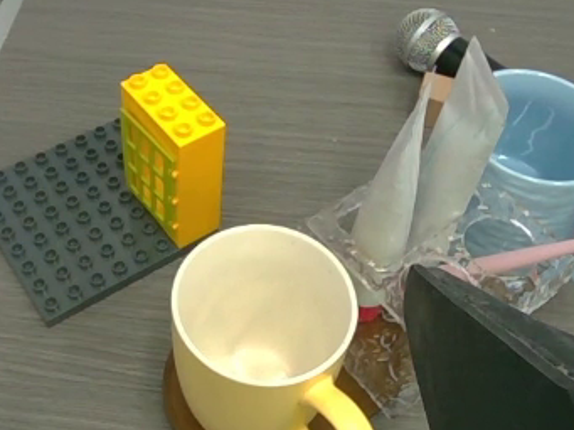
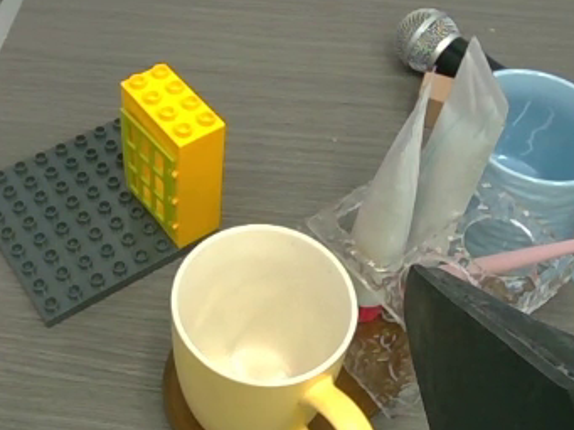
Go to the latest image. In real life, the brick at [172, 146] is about 4.3 inches long.
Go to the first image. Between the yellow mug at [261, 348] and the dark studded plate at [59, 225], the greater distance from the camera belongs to the dark studded plate.
